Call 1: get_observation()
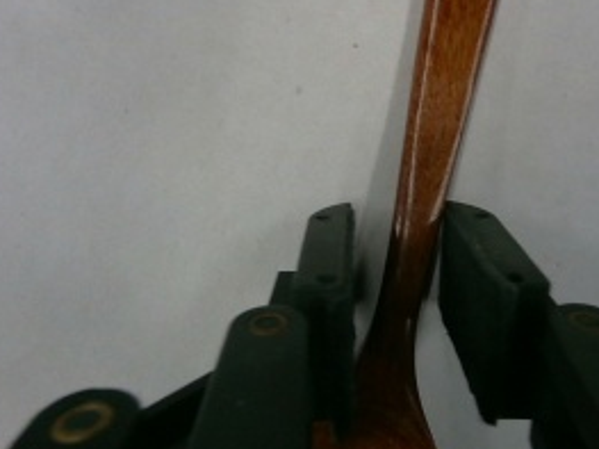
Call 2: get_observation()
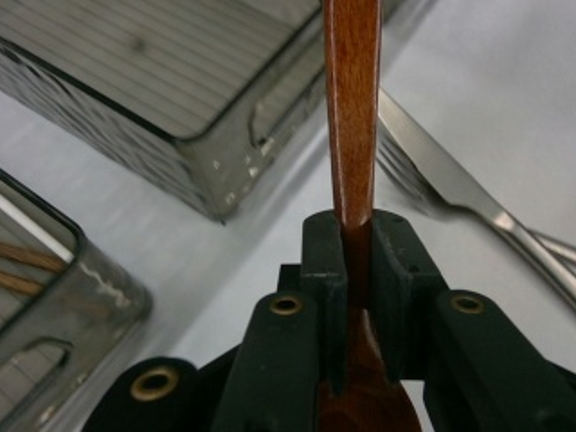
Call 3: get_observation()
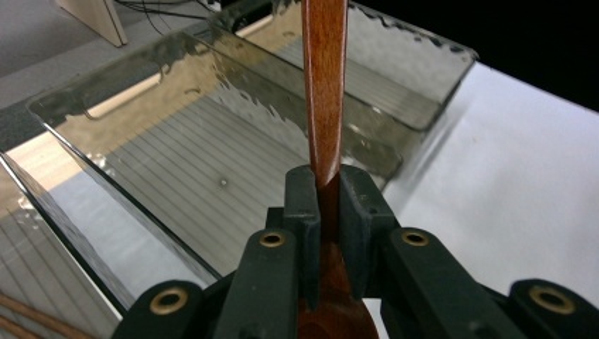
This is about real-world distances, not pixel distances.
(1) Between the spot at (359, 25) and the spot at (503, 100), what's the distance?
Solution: Roughly 0.213 metres.
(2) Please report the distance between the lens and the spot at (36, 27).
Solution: Roughly 1.537 metres.
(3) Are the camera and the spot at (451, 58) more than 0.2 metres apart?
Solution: Yes.
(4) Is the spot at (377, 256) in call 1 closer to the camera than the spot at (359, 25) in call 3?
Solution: Yes.
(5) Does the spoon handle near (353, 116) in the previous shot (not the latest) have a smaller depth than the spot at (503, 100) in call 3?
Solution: Yes.
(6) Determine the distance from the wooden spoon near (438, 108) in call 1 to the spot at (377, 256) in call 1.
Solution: Roughly 0.034 metres.
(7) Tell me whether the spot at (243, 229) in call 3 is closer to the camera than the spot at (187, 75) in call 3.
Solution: Yes.
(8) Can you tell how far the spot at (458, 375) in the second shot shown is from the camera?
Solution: Roughly 0.056 metres.
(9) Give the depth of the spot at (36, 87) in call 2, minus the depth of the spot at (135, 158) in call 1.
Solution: 0.087 metres.
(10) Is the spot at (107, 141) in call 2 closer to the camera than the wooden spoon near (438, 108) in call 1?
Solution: No.
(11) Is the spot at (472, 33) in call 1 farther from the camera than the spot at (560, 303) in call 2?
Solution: No.
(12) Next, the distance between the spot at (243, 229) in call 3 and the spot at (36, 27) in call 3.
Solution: Roughly 1.959 metres.
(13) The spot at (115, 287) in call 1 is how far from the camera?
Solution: Roughly 0.116 metres.
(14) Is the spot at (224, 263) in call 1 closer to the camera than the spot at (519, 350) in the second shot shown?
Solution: No.
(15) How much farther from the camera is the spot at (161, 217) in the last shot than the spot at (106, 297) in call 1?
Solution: 0.152 metres.
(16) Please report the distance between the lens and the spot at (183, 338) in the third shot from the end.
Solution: Roughly 0.115 metres.
